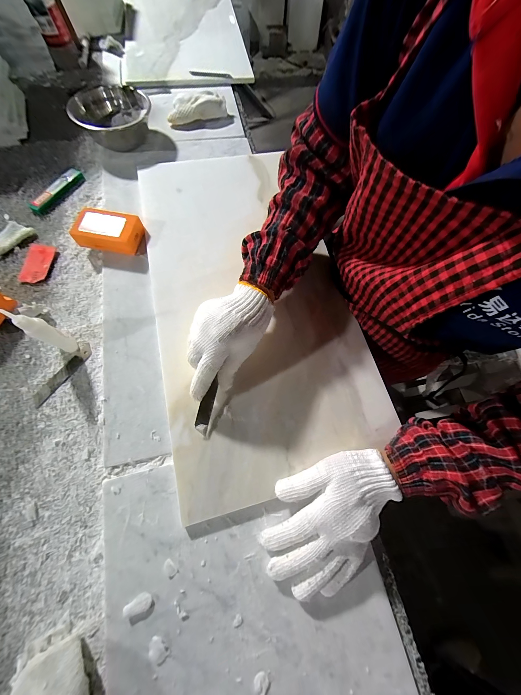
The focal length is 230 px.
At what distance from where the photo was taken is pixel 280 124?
174.8 cm

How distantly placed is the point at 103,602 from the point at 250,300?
372mm

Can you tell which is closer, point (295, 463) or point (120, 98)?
point (295, 463)

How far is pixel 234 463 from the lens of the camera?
292 millimetres

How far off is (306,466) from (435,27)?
0.38 metres

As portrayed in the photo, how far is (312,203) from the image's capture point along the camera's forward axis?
0.28m

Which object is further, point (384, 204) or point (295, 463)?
point (295, 463)

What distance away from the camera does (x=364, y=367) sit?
0.34m

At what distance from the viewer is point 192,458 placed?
28.8 centimetres

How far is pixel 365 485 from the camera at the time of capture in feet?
0.83

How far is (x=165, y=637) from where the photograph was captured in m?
0.24

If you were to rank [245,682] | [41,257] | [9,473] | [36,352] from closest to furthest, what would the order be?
[245,682] < [9,473] < [36,352] < [41,257]

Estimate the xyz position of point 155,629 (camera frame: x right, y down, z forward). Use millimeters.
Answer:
(-110, 296, 243)

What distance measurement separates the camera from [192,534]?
27.1cm

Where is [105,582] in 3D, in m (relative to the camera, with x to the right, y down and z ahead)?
(-0.172, 0.261, 0.257)

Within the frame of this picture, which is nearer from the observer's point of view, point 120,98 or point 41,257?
point 41,257

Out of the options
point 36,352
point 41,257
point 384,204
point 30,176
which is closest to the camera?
point 384,204

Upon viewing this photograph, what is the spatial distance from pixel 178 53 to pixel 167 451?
3.070 ft

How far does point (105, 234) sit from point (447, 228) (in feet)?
1.50

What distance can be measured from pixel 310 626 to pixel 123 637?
7.75 inches

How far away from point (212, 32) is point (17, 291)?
2.924ft

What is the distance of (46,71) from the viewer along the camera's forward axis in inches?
23.47

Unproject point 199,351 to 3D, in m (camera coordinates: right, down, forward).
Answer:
(-0.071, 0.005, 0.271)
